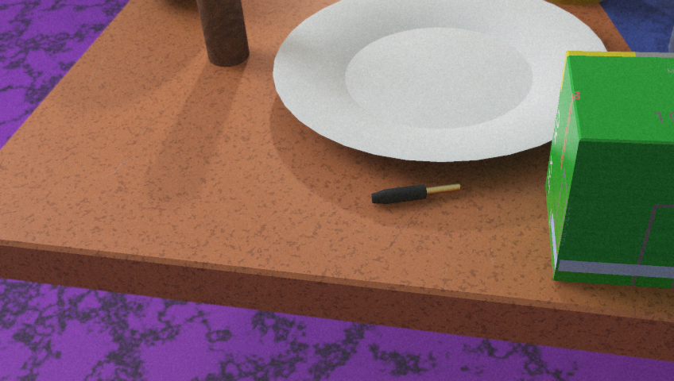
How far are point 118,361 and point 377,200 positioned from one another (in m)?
1.005

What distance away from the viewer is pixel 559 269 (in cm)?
32.2

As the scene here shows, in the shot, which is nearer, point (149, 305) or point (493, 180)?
point (493, 180)

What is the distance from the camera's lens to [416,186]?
14.57 inches

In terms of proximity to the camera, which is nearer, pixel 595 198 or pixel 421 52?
pixel 595 198

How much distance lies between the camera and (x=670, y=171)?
0.919 feet

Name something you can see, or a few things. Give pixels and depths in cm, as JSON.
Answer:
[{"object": "plug", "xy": [411, 193], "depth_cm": 36.9}]

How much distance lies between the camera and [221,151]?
16.31 inches

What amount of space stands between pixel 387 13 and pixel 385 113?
10.5 centimetres

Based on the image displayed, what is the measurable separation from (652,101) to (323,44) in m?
0.231

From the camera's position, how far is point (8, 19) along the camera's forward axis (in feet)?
7.285

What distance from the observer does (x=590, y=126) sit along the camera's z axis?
28.2 centimetres

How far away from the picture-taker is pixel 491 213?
0.363m

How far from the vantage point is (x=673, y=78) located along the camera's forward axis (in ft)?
0.991

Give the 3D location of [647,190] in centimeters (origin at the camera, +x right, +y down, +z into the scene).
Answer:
(11.9, 0.0, 28.8)

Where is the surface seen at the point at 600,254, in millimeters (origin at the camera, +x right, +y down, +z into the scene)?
(109, 27, 313)

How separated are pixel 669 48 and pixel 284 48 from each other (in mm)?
235

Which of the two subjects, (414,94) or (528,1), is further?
(528,1)
